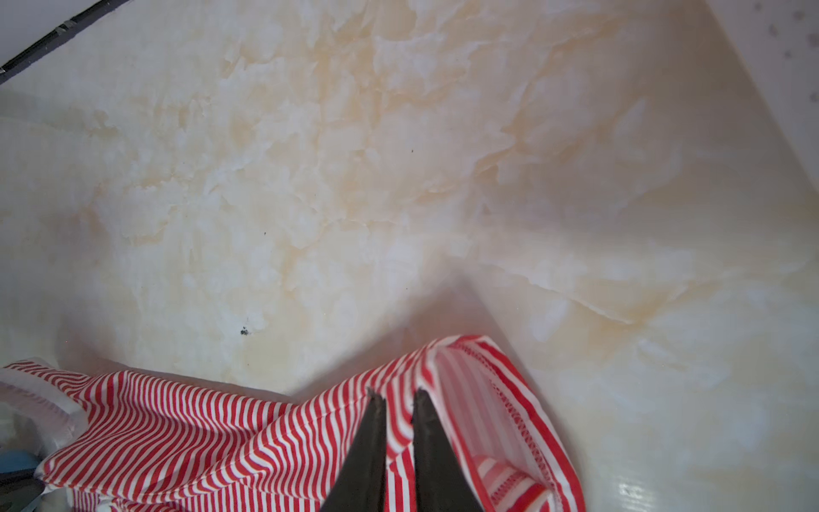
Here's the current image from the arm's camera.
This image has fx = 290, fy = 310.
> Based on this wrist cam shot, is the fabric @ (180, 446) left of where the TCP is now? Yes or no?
Yes.
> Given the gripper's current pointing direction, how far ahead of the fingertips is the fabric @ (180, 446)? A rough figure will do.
The fabric @ (180, 446) is 9 cm ahead.
